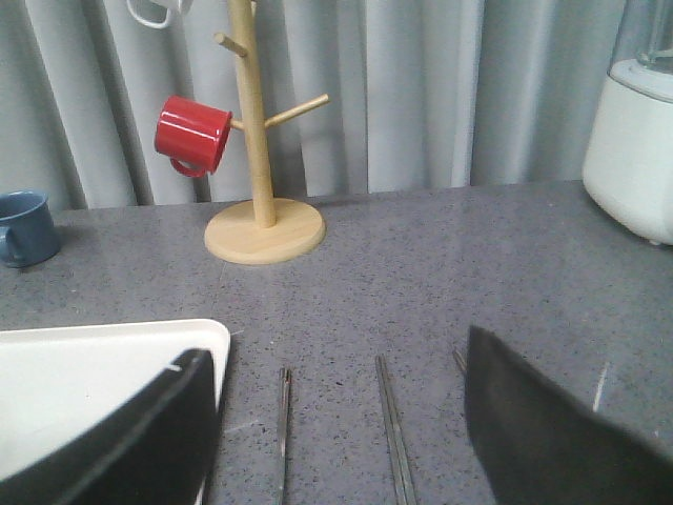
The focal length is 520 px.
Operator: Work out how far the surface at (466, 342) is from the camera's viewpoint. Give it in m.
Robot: Around 0.465m
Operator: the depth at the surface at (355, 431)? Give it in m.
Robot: Around 0.388m
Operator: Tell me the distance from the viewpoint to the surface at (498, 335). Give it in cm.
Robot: Around 47.2cm
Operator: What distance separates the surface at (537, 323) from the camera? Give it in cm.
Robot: Around 48.3cm
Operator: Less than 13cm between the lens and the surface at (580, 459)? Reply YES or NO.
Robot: YES
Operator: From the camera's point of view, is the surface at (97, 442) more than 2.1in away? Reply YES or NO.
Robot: YES
